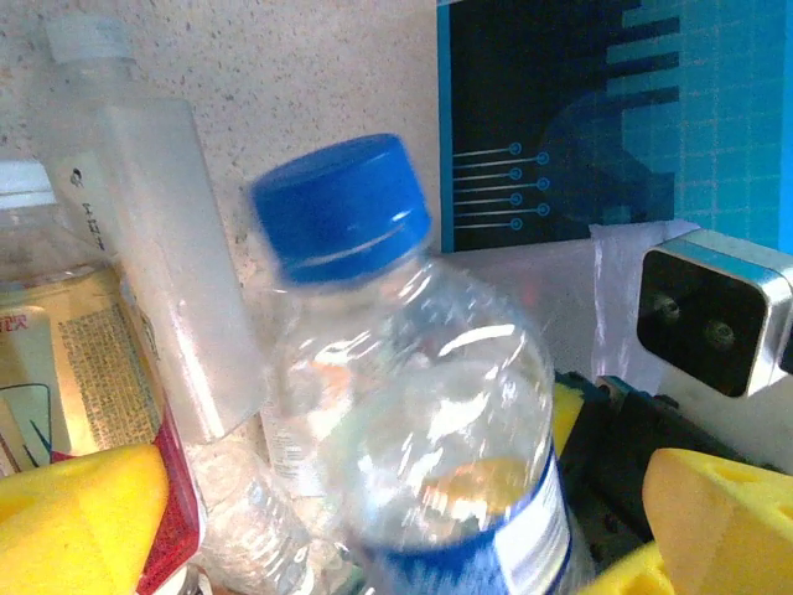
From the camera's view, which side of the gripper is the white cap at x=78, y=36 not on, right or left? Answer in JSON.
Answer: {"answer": "right"}
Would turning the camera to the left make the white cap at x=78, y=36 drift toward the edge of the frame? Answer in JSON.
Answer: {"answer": "no"}
